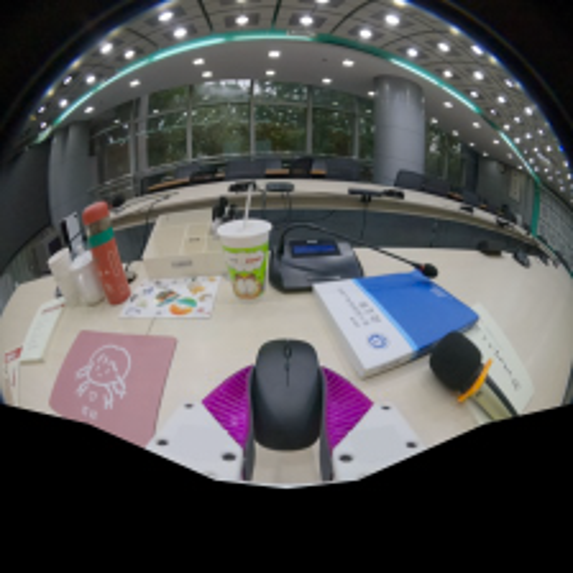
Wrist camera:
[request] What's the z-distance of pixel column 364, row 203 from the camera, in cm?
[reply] 152.1 centimetres
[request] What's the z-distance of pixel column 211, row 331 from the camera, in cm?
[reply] 34.6 centimetres
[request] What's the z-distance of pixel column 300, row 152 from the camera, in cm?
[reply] 448.3 centimetres
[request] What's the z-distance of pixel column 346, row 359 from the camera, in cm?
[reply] 30.1 centimetres
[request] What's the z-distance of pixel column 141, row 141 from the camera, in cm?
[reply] 331.1 centimetres
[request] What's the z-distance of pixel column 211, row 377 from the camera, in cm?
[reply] 27.1 centimetres
